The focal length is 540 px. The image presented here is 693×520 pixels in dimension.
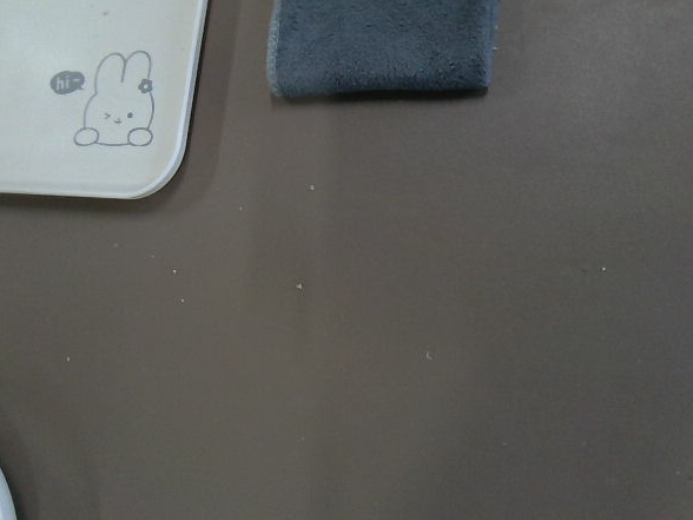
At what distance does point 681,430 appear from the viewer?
0.24 m

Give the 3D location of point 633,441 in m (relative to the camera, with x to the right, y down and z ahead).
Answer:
(0.129, 0.082, 0.243)

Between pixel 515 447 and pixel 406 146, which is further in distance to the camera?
pixel 406 146

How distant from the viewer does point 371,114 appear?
30.3 cm

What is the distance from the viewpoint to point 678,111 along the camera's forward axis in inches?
10.09

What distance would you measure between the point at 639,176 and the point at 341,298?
6.24 inches

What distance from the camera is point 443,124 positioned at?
290mm

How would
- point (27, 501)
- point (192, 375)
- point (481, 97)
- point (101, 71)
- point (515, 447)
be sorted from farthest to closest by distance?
1. point (101, 71)
2. point (27, 501)
3. point (192, 375)
4. point (481, 97)
5. point (515, 447)

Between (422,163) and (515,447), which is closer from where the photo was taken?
(515,447)

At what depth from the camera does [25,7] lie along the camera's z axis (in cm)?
39.3

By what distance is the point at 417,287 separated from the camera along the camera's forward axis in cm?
28.1

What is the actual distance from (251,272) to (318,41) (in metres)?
0.14

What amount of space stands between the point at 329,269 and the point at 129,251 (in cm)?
13.1

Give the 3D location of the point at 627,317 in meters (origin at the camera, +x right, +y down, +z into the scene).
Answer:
(0.130, 0.027, 0.250)

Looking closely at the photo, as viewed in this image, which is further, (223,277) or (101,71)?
(101,71)

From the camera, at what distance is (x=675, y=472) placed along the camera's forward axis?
23.6 cm

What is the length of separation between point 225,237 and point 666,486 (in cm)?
25.3

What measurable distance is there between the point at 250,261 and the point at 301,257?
3.1cm

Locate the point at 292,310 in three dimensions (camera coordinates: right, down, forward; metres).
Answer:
(-0.029, 0.028, 0.300)

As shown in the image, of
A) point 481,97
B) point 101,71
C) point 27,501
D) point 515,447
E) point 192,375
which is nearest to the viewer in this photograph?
point 515,447

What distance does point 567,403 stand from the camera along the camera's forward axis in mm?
253

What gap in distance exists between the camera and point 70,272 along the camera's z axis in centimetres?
34.9

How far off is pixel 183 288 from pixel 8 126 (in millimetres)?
184
